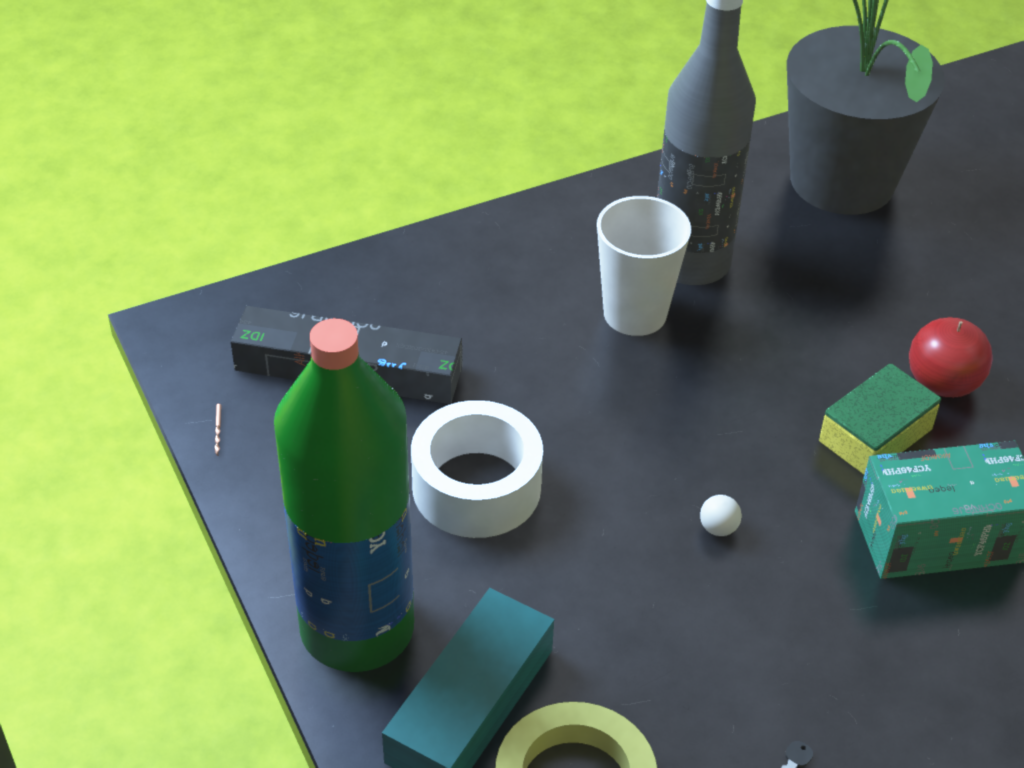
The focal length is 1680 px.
the point at [466, 11]–the ball @ [720, 515] distance: 234 cm.
the point at [418, 491]–the box @ [380, 346] distance: 16 cm.
the point at [778, 101]–the point at [258, 237] distance: 106 cm.
the point at [295, 371]–the point at [292, 255] distance: 153 cm.
the ball @ [720, 515] depth value: 133 cm.
depth to the box @ [380, 346]: 145 cm.
depth reading for the point at [466, 11]: 349 cm.
nearest to cam (the point at [778, 101]|the point at [418, 491]): The point at [418, 491].
